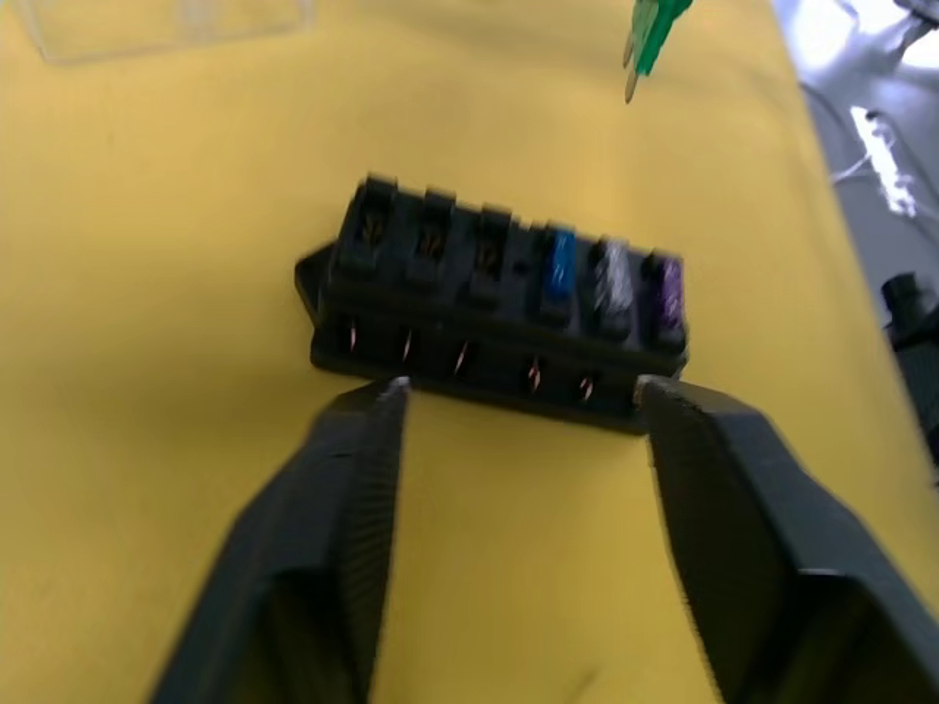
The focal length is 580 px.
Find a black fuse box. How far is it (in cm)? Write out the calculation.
Location: (487, 307)
Edge pixels: (299, 262), (685, 344)
Size in the image = sqrt((685 - 299)**2 + (344 - 262)**2) = 395 px
Physical size ~ 10.0 cm
Depth = focal length * physical size / size in the image = 580 * 10.0 / 395 = 14.7 cm
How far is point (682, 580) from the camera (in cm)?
8.0
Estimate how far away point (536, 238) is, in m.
0.152
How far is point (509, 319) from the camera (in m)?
0.136
